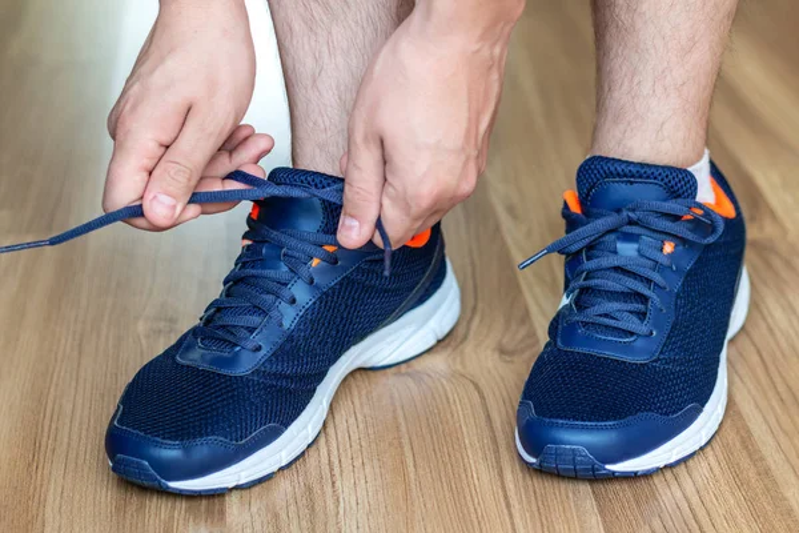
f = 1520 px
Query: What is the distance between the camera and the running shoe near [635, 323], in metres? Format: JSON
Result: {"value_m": 0.830}
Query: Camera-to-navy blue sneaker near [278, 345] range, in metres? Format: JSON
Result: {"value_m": 0.835}
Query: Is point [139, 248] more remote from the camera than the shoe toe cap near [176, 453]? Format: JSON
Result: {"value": true}
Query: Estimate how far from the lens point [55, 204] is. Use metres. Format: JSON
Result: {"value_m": 1.110}
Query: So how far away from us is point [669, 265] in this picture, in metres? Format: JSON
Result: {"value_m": 0.850}
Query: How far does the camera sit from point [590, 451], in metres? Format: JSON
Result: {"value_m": 0.790}
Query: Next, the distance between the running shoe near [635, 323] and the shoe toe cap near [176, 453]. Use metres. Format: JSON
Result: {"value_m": 0.257}
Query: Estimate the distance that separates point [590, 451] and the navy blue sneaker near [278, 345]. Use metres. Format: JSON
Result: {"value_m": 0.179}
